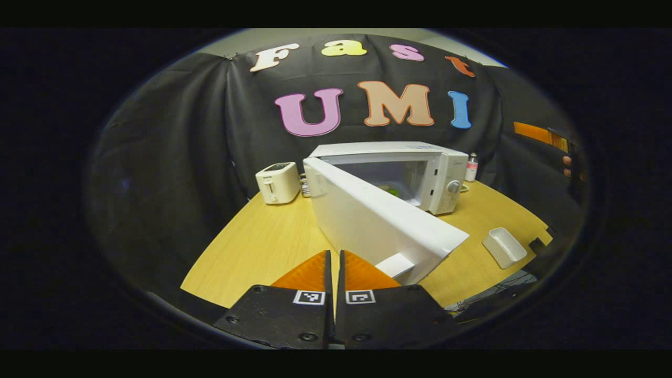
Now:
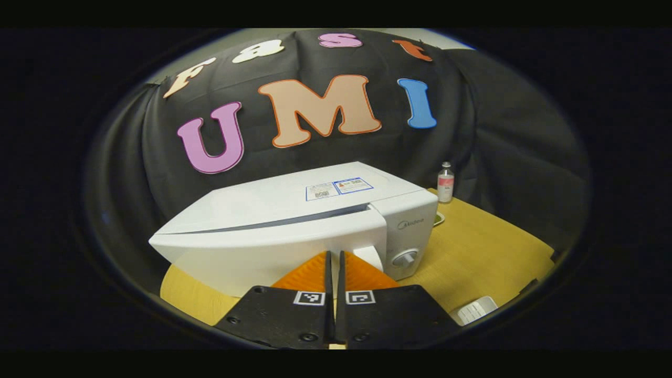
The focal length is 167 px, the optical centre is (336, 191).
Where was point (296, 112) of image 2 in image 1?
[382, 104]
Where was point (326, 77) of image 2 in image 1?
[402, 83]
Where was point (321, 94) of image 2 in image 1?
[399, 95]
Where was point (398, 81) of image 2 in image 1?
[448, 92]
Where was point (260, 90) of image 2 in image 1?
[359, 84]
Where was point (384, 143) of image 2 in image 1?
[433, 134]
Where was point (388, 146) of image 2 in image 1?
[436, 137]
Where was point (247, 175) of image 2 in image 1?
[336, 140]
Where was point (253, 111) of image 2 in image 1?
[351, 98]
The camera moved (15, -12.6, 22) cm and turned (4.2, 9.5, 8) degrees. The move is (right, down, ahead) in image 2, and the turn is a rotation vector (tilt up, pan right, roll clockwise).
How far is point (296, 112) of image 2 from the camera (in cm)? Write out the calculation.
In image 1: (382, 104)
Lens distortion: too large to triangulate
Estimated depth ≈ 43.7 cm
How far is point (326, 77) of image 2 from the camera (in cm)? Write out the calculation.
In image 1: (402, 83)
Lens distortion: too large to triangulate
Estimated depth ≈ 41.2 cm
